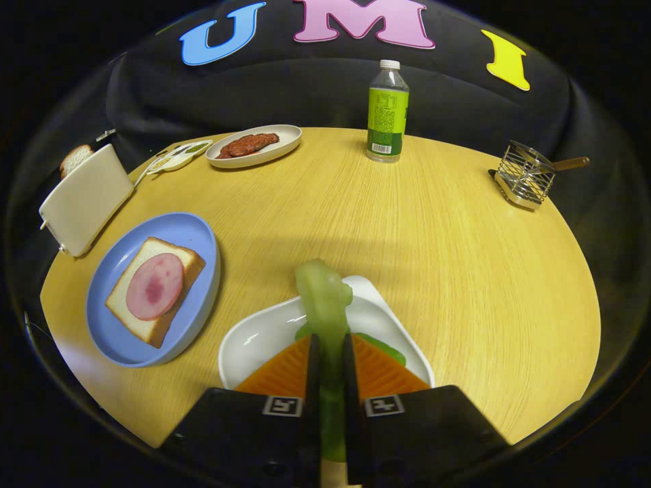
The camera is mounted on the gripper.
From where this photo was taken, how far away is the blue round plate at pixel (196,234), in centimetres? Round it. 22 cm.
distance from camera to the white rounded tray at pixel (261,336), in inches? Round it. 6 in.
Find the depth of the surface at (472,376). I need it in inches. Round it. 5 in.
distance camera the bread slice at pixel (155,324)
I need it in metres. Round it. 0.14 m.
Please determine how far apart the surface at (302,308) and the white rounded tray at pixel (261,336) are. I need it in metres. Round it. 0.04 m.
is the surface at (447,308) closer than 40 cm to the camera Yes.
